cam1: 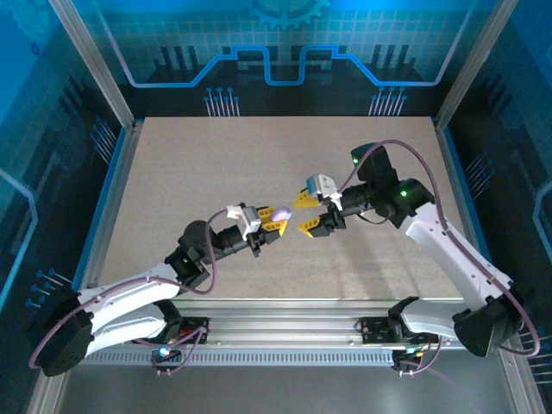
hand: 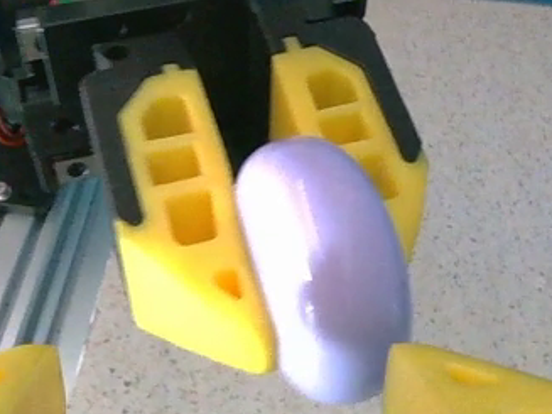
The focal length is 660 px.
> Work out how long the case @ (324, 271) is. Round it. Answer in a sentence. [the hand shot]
The overall length of the case @ (324, 271) works out to 0.05 m.
